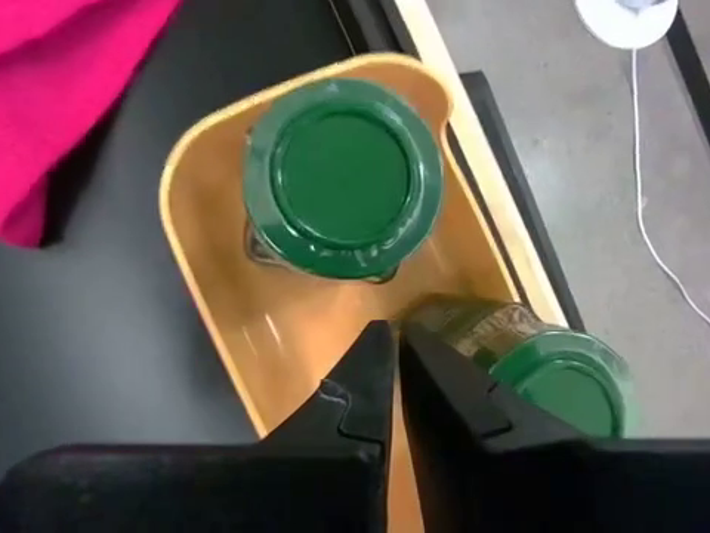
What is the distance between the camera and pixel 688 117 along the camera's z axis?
1221 mm

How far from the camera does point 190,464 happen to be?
1.35 inches

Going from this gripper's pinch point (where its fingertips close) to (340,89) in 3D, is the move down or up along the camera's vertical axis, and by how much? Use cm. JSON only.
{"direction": "up", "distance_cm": 5.6}

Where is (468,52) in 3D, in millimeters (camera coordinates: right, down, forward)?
(265, -498, 1114)

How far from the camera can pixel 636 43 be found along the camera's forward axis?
1.18 m

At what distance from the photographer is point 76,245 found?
0.649 feet

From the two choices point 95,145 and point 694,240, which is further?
point 694,240

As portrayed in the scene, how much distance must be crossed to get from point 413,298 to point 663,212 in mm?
1251

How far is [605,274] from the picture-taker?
116.2 centimetres

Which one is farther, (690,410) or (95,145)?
(690,410)

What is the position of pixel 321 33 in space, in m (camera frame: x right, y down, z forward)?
(-0.015, -0.105, 0.217)

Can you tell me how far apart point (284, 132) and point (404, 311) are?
0.12 meters

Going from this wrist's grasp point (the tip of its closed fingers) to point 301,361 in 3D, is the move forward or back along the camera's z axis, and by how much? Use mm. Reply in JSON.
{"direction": "forward", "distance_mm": 97}

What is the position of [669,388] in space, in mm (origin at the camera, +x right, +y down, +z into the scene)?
(791, 307, 1189)

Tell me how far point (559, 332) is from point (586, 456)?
8.4 centimetres

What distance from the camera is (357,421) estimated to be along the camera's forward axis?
0.06 meters

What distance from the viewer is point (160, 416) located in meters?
0.20

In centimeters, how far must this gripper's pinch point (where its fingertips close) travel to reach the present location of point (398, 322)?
9.7

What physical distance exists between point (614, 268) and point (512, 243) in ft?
3.65

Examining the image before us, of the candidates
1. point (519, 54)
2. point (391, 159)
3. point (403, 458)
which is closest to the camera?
point (391, 159)

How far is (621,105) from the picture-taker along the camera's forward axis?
1.19 meters

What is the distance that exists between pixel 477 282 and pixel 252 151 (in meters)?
0.12

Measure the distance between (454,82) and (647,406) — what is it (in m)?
1.25

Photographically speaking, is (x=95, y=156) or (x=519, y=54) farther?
(x=519, y=54)

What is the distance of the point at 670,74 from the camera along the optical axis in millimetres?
1215

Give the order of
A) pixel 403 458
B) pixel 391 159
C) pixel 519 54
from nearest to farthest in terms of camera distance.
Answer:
pixel 391 159
pixel 403 458
pixel 519 54

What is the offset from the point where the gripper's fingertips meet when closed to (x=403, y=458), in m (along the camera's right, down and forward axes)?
(0.007, 0.057, 0.080)
